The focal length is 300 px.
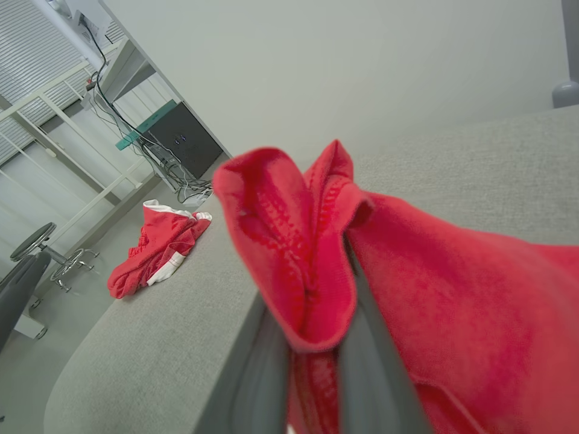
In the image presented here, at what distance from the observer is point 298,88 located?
0.717m

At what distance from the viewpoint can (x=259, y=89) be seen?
79.4cm

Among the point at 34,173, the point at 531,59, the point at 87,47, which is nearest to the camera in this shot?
the point at 531,59

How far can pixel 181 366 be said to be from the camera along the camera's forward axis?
0.891ft

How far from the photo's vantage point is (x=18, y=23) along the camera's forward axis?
2405mm

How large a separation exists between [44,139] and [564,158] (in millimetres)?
3433

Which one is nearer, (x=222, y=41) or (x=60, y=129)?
(x=222, y=41)

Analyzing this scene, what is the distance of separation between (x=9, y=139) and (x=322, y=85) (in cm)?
304.7

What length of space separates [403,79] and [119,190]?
306.9 centimetres

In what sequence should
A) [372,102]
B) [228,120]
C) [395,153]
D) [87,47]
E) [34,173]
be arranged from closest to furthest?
[395,153] < [372,102] < [228,120] < [87,47] < [34,173]

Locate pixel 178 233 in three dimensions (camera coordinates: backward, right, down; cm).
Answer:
(-44.6, -16.2, 2.4)

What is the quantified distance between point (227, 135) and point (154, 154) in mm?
1275

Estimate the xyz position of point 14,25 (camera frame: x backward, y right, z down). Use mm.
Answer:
(-2394, -2204, -1540)

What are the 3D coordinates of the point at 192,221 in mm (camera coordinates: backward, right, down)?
(-471, -150, 7)

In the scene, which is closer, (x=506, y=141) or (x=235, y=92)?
(x=506, y=141)

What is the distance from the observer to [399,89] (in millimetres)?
573

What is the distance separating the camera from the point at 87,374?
1.254 feet

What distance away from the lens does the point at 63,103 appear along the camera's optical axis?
2.671 meters

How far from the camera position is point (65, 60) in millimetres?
2626

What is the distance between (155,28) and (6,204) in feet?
8.991

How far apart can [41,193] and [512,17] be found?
3.443m

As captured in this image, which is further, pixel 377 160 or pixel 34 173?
pixel 34 173

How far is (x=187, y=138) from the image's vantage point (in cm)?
211.2
